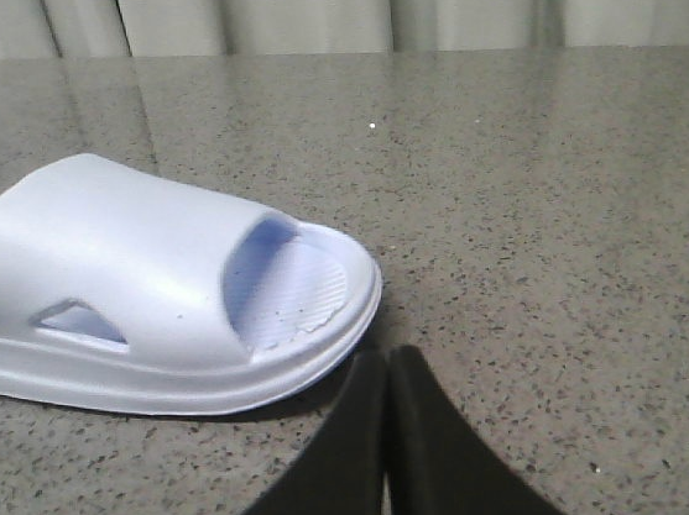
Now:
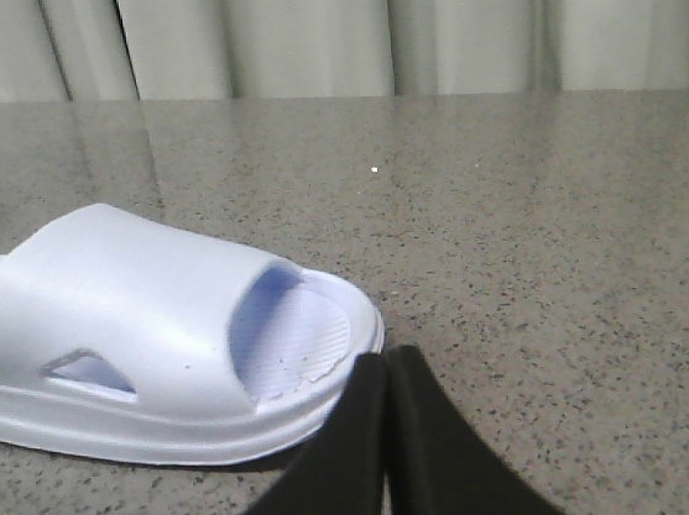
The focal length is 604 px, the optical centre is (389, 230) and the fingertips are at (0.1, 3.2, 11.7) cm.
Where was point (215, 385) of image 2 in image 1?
[209, 336]
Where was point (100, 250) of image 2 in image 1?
[88, 199]
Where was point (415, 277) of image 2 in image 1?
[413, 231]
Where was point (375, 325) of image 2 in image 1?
[373, 278]
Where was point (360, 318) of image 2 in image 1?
[358, 271]
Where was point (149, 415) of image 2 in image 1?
[141, 366]
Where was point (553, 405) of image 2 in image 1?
[554, 356]
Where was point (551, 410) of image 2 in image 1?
[551, 361]
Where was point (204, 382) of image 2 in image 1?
[198, 332]
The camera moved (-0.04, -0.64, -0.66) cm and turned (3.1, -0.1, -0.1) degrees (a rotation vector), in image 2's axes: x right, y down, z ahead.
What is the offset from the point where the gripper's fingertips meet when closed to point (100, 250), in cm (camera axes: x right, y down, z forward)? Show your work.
In image 1: (88, 199)
Lens distortion: small, but the point shifts too little to triangulate reliably
Depth by eye ≈ 21.2 cm
Right of the camera = (x − centre x) × depth / focal length = (100 − 389) × 21.2 / 604 = -10.1 cm
Down from the camera = (y − centre y) × depth / focal length = (250 − 230) × 21.2 / 604 = 0.7 cm
From the fingertips = (right, down, depth) − fingertips = (-10.1, 0.7, 21.2) − (0.1, 3.2, 11.7) = (-10.2, -2.5, 9.5) cm
Would the fingertips close on that exact spot? no
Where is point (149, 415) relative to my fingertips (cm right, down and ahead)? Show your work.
In image 1: (141, 366)
Lens distortion: small, but the point shifts too little to triangulate reliably
Depth by eye ≈ 18.9 cm
Right of the camera = (x − centre x) × depth / focal length = (149 − 389) × 18.9 / 604 = -7.5 cm
Down from the camera = (y − centre y) × depth / focal length = (415 − 230) × 18.9 / 604 = 5.8 cm
From the fingertips = (right, down, depth) − fingertips = (-7.5, 5.8, 18.9) − (0.1, 3.2, 11.7) = (-7.6, 2.6, 7.2) cm
Would the fingertips close on that exact spot? no
